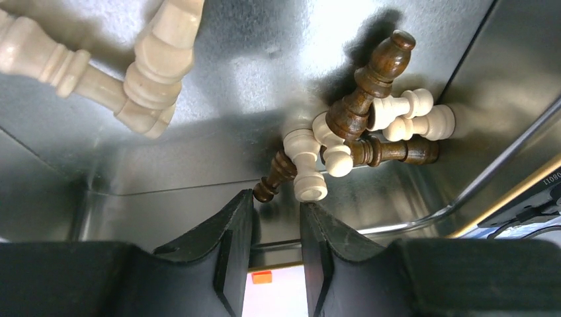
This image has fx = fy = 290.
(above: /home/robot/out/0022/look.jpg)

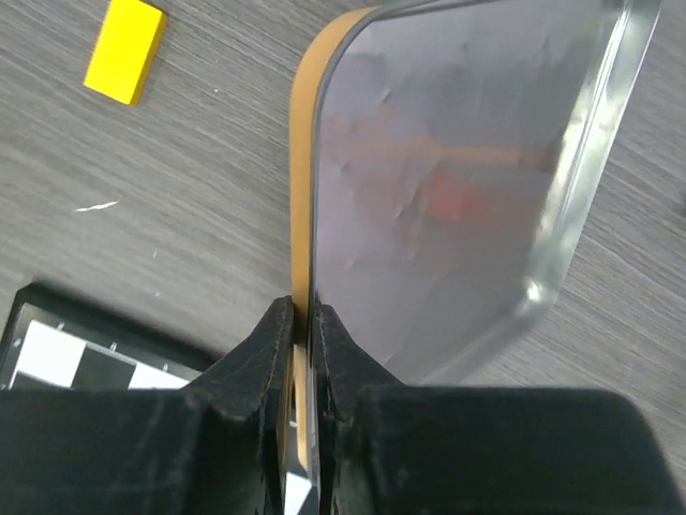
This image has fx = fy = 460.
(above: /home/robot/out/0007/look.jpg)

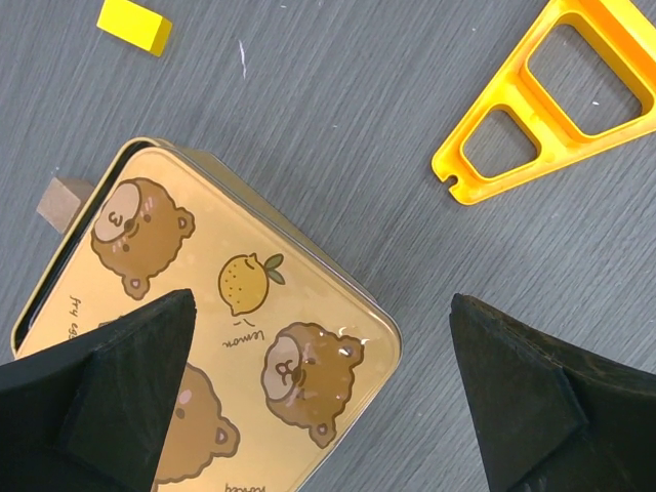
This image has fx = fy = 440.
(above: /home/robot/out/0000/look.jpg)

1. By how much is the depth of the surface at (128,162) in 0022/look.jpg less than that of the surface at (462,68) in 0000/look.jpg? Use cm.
11.7 centimetres.
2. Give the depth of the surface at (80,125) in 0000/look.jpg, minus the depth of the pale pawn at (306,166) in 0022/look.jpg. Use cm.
21.2 centimetres.
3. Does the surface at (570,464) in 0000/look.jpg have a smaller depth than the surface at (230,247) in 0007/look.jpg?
Yes.
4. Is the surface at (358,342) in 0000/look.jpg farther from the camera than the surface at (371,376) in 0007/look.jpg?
Yes.
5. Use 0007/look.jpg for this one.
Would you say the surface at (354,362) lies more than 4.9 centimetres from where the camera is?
Yes.
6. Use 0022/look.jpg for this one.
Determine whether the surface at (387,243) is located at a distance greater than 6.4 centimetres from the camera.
Yes.
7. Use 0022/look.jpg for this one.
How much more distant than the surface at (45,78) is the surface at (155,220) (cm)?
7.3 centimetres.
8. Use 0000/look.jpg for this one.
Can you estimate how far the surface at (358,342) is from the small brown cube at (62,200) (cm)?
23.5 centimetres.
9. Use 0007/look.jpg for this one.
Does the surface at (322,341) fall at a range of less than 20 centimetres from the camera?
Yes.
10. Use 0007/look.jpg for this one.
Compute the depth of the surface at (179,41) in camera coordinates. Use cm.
24.4 centimetres.
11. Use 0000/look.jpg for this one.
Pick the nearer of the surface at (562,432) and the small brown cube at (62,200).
The surface at (562,432).
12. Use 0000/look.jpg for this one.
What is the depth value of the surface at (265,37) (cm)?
29.0 centimetres.
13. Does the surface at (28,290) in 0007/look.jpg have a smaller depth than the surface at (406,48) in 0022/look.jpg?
No.
